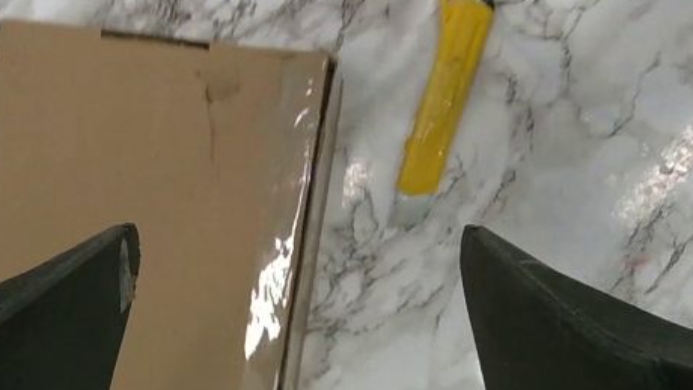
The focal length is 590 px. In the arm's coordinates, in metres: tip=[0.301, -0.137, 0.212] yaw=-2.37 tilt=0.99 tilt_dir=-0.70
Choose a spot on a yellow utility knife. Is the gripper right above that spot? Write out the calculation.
Yellow utility knife: pixel (466, 3)
Spot straight below the gripper: (365, 232)
Gap right in the picture ~ 0.060 m
Gap up in the picture ~ 0.125 m
Picture right, in the arm's axes = (cos(yaw), sin(yaw)) = (cos(-2.37), sin(-2.37)) = (-0.717, -0.697)
Picture up, in the arm's axes = (-sin(yaw), cos(yaw)) = (0.697, -0.717)
Move = gap right * picture right + gap up * picture up = 0.060 * (-0.717, -0.697) + 0.125 * (0.697, -0.717) = (0.044, -0.131) m
Target = tip + move = (0.301, -0.137) + (0.044, -0.131) = (0.345, -0.268) m
Distance to move = sqrt(0.044**2 + (-0.131)**2) = 0.138 m
Lined up (within 0.02 m)? 0.138 >= 0.02, so no
